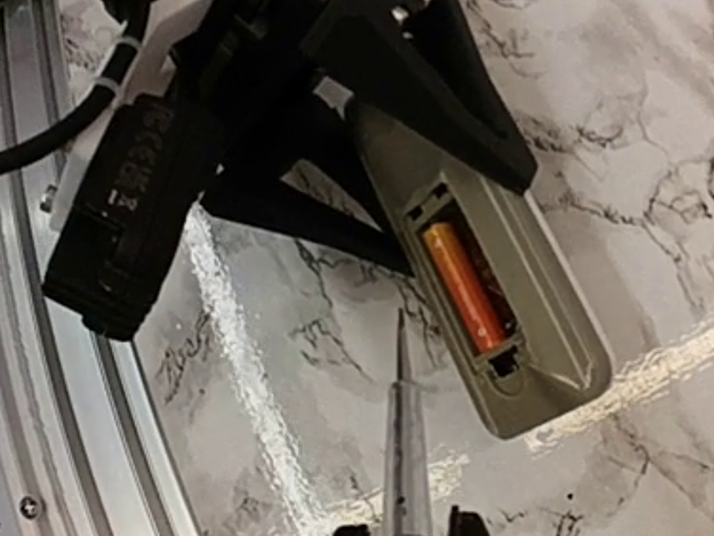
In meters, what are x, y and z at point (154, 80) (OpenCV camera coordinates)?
(-0.055, -0.050, 0.166)

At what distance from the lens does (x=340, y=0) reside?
0.150 meters

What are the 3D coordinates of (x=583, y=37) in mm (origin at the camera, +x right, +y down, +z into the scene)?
(99, -99, 261)

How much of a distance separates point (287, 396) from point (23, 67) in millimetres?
242

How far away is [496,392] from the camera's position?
19.2 centimetres

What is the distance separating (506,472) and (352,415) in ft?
0.198

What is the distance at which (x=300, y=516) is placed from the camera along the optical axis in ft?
0.771

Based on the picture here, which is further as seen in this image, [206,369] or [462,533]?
[206,369]

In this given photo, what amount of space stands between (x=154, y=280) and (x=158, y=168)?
0.024 meters

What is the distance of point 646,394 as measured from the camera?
21.9 cm

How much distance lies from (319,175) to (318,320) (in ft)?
0.183

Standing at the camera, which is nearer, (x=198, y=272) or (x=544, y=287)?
(x=544, y=287)

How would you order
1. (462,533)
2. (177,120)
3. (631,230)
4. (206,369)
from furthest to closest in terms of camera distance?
(206,369)
(631,230)
(177,120)
(462,533)

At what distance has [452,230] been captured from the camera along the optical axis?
203 millimetres

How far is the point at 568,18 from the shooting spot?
26.5cm

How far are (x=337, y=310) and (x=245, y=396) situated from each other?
0.049m

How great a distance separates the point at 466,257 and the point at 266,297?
9.3cm

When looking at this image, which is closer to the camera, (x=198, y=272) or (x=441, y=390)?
(x=441, y=390)

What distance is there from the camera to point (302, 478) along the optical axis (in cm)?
23.9

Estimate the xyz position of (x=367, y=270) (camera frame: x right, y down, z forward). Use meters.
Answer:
(0.004, 0.001, 0.255)

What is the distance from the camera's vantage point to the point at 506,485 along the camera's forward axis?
22.3 cm

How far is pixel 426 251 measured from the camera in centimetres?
20.8

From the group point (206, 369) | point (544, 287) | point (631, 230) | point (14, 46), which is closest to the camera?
point (544, 287)
